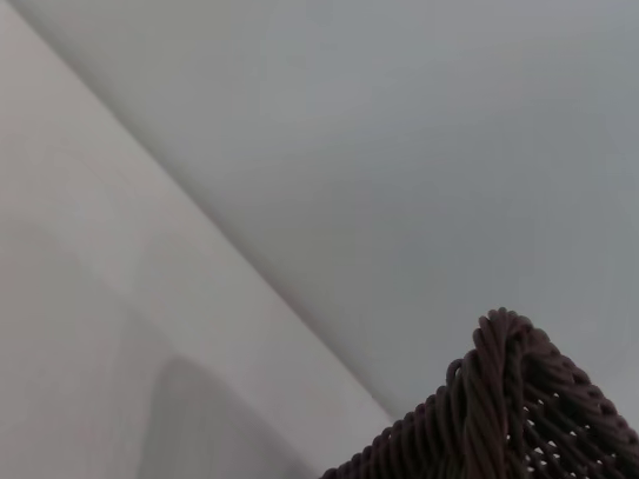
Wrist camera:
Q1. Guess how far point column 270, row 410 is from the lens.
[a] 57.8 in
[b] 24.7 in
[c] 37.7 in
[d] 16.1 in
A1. [d] 16.1 in

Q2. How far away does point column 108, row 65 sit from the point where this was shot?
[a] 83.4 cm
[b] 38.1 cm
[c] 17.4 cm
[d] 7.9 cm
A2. [b] 38.1 cm

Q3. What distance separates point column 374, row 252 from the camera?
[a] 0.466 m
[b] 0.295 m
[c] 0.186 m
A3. [a] 0.466 m

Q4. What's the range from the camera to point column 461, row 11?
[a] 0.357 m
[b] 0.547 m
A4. [a] 0.357 m

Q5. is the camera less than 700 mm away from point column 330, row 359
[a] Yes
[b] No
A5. [a] Yes

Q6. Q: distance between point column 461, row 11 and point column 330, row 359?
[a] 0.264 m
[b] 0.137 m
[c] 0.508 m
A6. [a] 0.264 m

